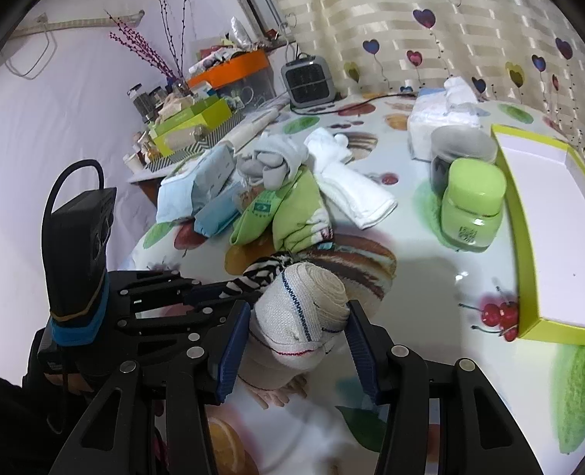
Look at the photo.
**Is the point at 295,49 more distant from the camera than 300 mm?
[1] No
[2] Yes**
[2]

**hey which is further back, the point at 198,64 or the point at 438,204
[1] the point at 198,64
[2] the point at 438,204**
[1]

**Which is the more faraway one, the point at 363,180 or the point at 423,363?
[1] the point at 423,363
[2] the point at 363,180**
[2]

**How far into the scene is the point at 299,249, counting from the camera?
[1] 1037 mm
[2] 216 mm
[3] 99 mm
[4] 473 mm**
[2]

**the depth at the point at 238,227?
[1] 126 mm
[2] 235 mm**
[2]

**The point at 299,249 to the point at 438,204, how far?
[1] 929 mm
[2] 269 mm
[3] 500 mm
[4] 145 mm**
[4]

